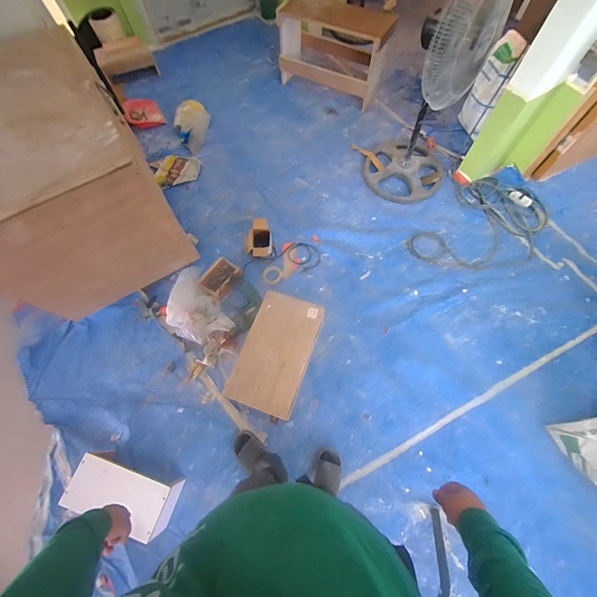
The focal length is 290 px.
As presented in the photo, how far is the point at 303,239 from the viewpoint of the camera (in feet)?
5.560

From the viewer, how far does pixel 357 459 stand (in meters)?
1.244

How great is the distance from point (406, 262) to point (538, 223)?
31.70 inches

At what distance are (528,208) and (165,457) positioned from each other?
2.338m

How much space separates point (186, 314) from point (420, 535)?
53.89 inches

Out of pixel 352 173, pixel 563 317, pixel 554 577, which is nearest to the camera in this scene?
pixel 554 577

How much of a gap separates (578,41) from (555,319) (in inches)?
46.06

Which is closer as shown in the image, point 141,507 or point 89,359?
point 141,507

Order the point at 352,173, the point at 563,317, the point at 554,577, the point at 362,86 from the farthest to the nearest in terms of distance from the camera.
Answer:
the point at 362,86
the point at 352,173
the point at 563,317
the point at 554,577

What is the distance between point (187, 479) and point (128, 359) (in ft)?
2.100

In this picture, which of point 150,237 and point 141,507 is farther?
point 150,237

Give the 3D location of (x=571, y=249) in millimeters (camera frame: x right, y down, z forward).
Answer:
(1468, -263, 1566)

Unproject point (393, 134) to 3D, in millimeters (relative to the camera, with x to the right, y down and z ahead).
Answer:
(654, -1128, 2004)

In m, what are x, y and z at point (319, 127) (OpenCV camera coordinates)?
(0.145, -1.206, 2.059)

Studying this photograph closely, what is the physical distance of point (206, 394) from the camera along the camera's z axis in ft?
4.531

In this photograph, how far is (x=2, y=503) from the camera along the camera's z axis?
4.361 feet

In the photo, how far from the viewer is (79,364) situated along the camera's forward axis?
1.498 metres

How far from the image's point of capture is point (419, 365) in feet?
4.590

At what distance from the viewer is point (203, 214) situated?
179.9 centimetres

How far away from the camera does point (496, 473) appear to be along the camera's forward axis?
1218 millimetres

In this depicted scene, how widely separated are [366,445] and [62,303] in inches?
59.75

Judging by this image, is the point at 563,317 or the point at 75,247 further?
the point at 563,317

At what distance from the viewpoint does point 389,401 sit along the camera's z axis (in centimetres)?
132.9
